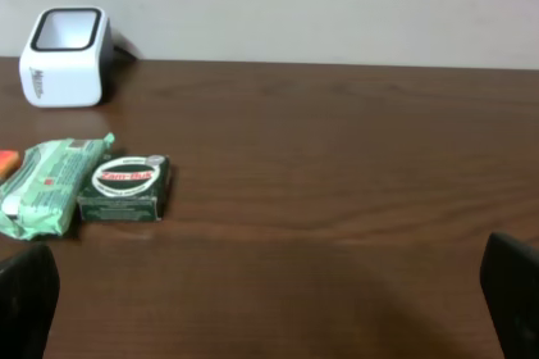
Which way must you shift to be aligned with the small green box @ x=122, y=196: left or right?

Left.

After going 30 centimeters forward, am I still short of the small green box? (Y/N)

N.

